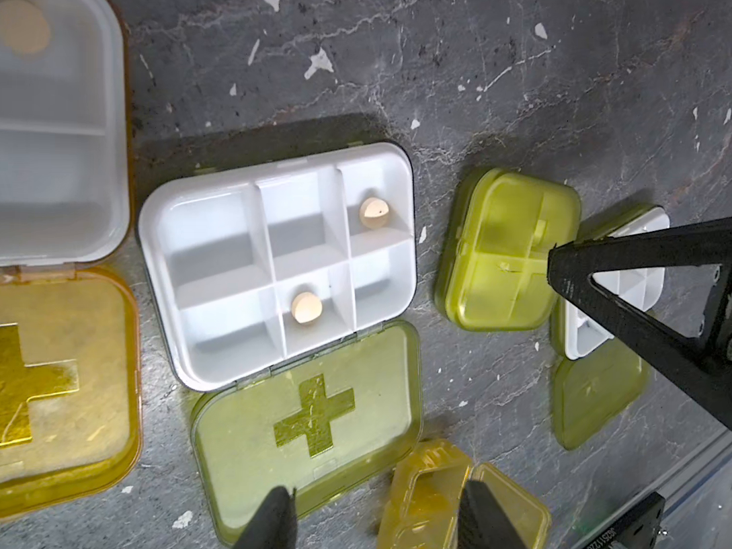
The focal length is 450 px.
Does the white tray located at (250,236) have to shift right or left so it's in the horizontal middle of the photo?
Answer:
Right
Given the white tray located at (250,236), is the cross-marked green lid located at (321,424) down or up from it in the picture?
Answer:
Down
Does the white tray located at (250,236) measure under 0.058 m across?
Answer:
No
